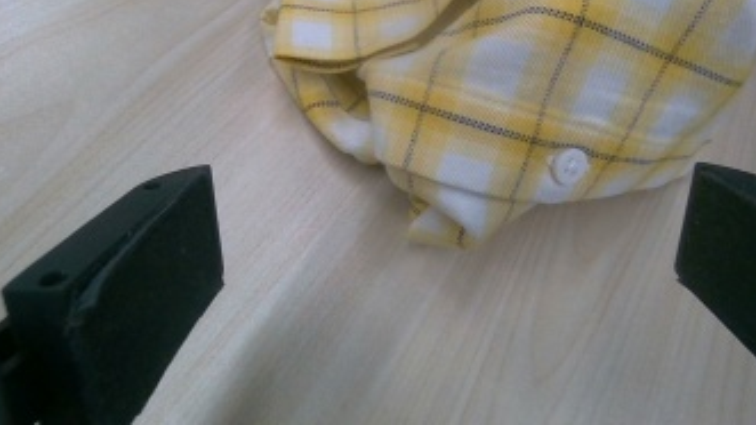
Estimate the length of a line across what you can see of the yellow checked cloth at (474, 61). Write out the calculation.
Real span ≈ 13.4 cm
Opposite edges: (275, 61), (750, 61)
Span in pixels = 750 − 275 = 475 px
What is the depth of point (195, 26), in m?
0.182
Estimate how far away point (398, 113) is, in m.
0.127
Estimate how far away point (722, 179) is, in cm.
8.2
